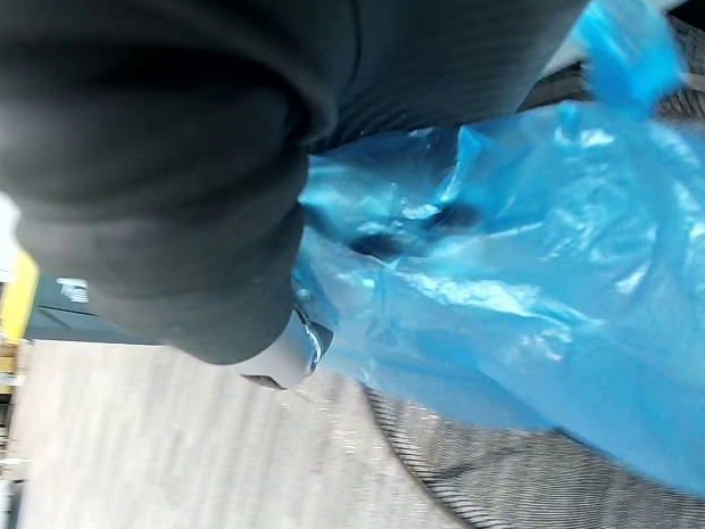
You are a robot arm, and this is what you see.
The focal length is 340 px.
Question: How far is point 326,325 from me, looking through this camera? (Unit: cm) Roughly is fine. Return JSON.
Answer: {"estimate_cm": 14}

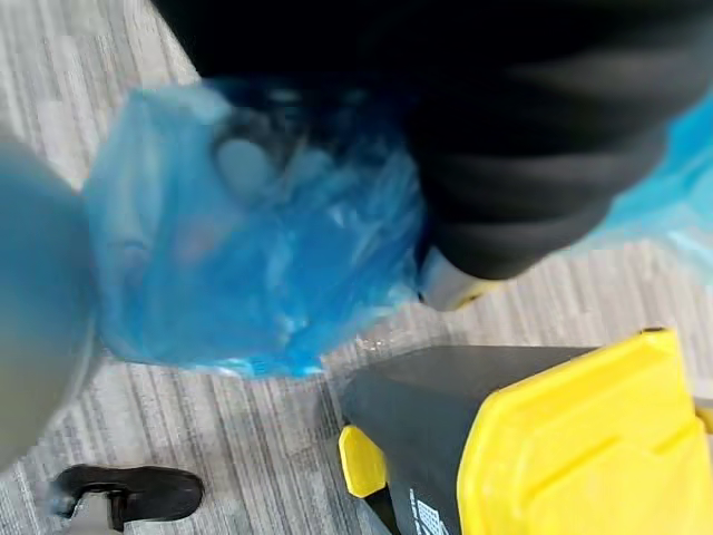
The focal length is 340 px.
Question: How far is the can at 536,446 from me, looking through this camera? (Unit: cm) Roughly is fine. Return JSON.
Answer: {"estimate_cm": 27}

